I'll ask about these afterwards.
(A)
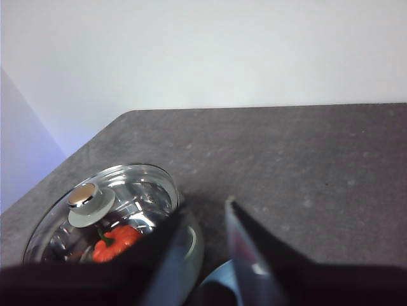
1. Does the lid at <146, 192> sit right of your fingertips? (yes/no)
no
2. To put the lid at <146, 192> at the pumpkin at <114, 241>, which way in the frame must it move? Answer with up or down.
down
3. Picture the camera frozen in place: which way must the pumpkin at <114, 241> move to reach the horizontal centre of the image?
right
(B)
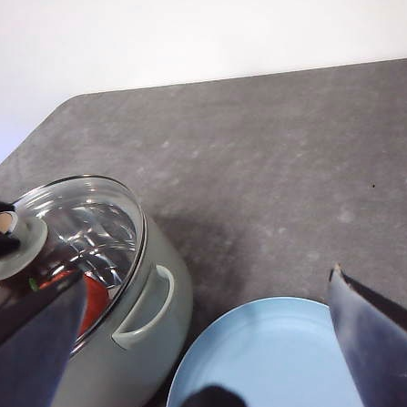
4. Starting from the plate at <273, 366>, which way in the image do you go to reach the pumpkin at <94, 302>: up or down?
up
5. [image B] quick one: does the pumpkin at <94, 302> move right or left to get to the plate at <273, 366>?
right
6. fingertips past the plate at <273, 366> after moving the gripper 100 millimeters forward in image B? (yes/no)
no
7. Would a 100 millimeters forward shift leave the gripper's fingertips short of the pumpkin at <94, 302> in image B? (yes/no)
yes
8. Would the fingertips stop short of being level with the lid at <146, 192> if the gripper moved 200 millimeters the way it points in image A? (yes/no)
yes
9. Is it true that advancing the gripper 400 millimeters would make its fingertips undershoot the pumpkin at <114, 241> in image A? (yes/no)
no
